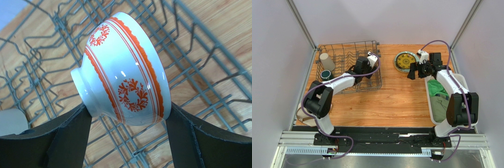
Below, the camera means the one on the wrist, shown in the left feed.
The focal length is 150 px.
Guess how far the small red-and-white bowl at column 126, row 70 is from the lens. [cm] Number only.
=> 10.3
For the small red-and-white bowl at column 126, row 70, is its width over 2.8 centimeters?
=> yes
